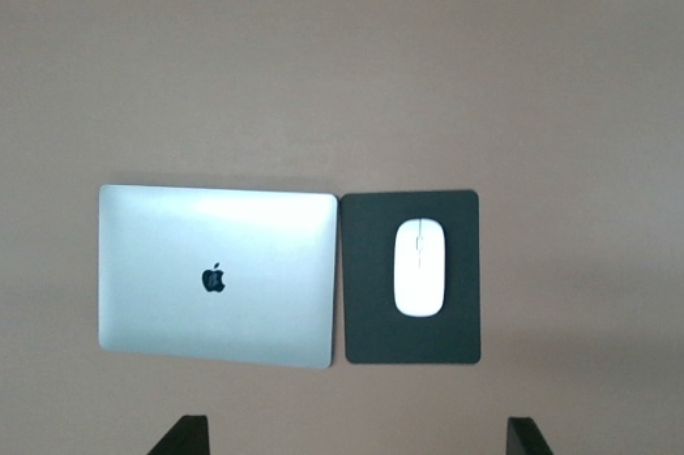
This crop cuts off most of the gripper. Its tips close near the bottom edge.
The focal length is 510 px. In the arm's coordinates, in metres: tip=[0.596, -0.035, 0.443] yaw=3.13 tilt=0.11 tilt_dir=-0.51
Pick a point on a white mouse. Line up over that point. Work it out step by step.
White mouse: at (420, 243)
Spot straight below the gripper: (416, 291)
Offset right in the picture ≈ 0.005 m
Offset up in the picture ≈ 0.056 m
Picture right, in the arm's axes = (cos(yaw), sin(yaw)) = (cos(3.13), sin(3.13)) = (-1.000, 0.012)
Picture up, in the arm's axes = (-sin(yaw), cos(yaw)) = (-0.012, -1.000)
Move = offset right * picture right + offset up * picture up = 0.005 * (-1.000, 0.012) + 0.056 * (-0.012, -1.000) = (-0.006, -0.056) m
Target = tip + move = (0.596, -0.035) + (-0.006, -0.056) = (0.590, -0.091) m
Length of the move = sqrt((-0.006)^2 + (-0.056)^2) = 0.056 m
Lined up before moving (within 0.02 m)? 0.056 >= 0.02, so no
